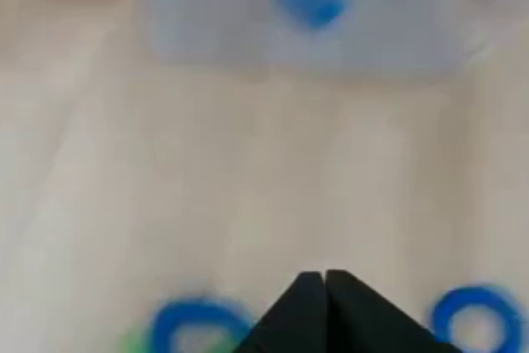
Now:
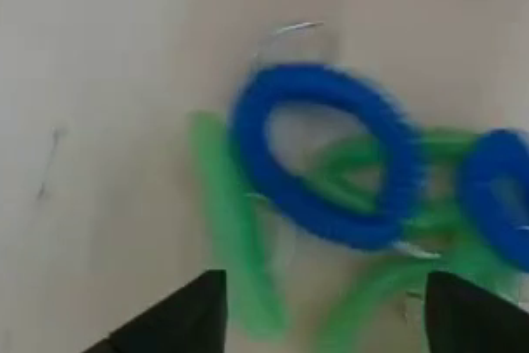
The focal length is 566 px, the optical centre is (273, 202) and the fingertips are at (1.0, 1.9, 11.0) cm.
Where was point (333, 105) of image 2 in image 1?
[210, 322]
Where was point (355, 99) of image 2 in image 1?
[222, 317]
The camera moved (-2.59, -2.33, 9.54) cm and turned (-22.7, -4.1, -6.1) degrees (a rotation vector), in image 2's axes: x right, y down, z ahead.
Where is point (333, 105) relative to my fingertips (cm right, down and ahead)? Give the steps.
Same point in image 1: (210, 322)
Lens distortion: small
With the camera's turn undone = (210, 322) rotated by (22.7, 4.1, 6.1) degrees = (251, 90)
Shift in x = 251 - 333 = -82 px
Pixels from centre = 251 - 273 = -22 px
Depth = (focal length * move right - pixels from centre * move ahead) / shift = (566 * (-2.59) - (-22) * 9.54) / (-82) = (-1465.94 - (-209.88)) / (-82) = -1256.06 / (-82) = 15.3 cm
Right of the camera = (x - centre x) * depth / focal length = (333 - 273) * 15.3 / 566 = 1.6 cm
Down from the camera = (y - centre y) * depth / focal length = (105 - 202) * 15.3 / 566 = -2.6 cm
Offset = (right, down, depth) - fingertips = (1.6, -2.6, 15.3) - (1.0, 1.9, 11.0) = (0.6, -4.5, 4.3) cm
If I closed now, would that point be between the fingertips? no
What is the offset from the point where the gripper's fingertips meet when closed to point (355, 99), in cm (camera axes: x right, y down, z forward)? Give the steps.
Same point in image 1: (222, 317)
Lens distortion: small
With the camera's turn undone = (222, 317) rotated by (22.7, 4.1, 6.1) degrees = (263, 86)
Shift in x = 263 - 355 = -92 px
Pixels from centre = 263 - 273 = -10 px
Depth = (focal length * move right - pixels from centre * move ahead) / shift = (566 * (-2.59) - (-10) * 9.54) / (-92) = (-1465.94 - (-95.4)) / (-92) = -1370.54 / (-92) = 14.9 cm
Right of the camera = (x - centre x) * depth / focal length = (355 - 273) * 14.9 / 566 = 2.2 cm
Down from the camera = (y - centre y) * depth / focal length = (99 - 202) * 14.9 / 566 = -2.7 cm
Offset = (right, down, depth) - fingertips = (2.2, -2.7, 14.9) - (1.0, 1.9, 11.0) = (1.2, -4.6, 3.9) cm
If I closed now, would that point be between the fingertips? no
